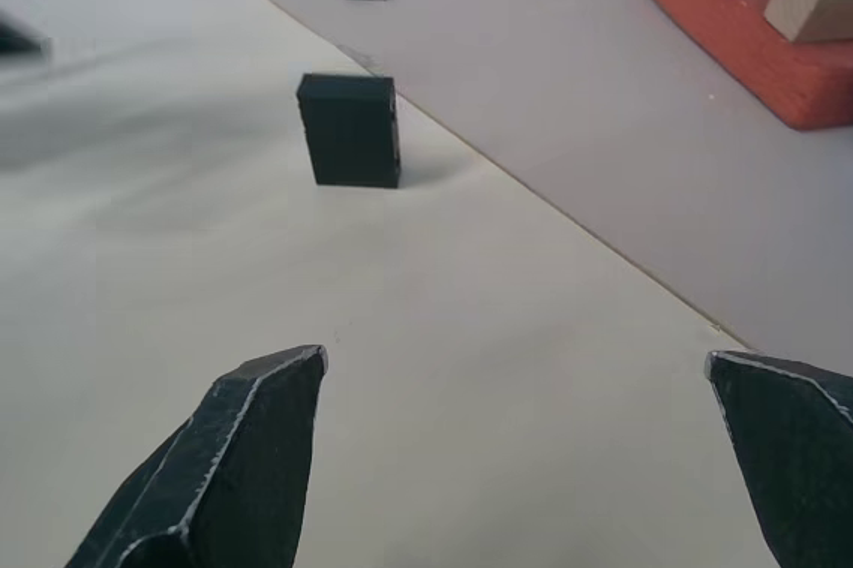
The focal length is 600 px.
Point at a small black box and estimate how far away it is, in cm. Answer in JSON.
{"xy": [348, 113], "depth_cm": 26.3}
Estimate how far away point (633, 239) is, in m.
0.278
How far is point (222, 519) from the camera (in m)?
0.062
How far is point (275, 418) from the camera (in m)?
0.077
